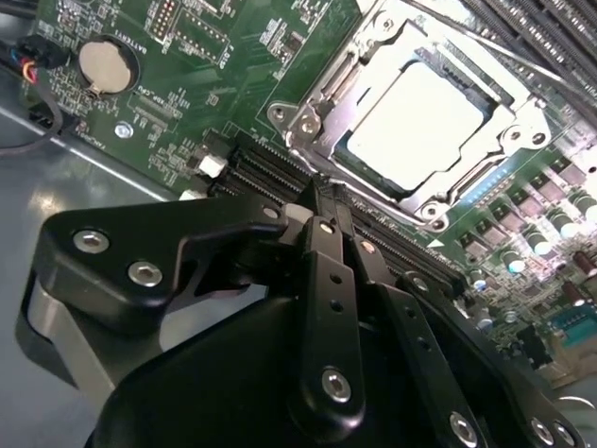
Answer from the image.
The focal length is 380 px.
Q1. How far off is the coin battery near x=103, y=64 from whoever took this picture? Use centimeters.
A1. 14.3 cm

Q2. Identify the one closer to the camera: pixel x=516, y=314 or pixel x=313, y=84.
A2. Pixel x=313, y=84

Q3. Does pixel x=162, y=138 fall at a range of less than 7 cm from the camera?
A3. No

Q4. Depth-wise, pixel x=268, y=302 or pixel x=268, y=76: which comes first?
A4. Pixel x=268, y=302

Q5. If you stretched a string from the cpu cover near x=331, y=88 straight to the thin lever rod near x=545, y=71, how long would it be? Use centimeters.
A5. 8.1 cm

